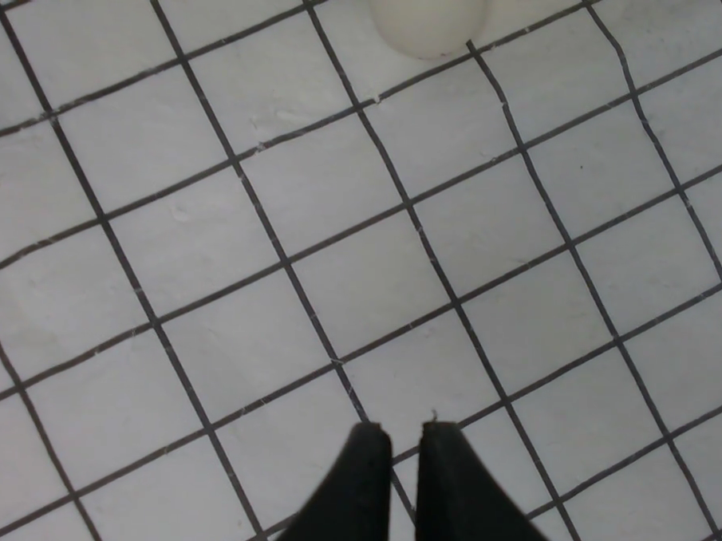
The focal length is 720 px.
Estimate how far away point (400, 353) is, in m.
0.256
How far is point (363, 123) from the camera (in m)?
0.261
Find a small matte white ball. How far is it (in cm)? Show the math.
Location: (424, 26)
Endpoints: (377, 29), (479, 29)
Size in pixels = 479 - 377 = 102 px
True size ≈ 3.7 cm
Depth = focal length · true size / size in pixels = 720 · 3.7 / 102 = 26.1 cm
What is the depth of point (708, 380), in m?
0.271
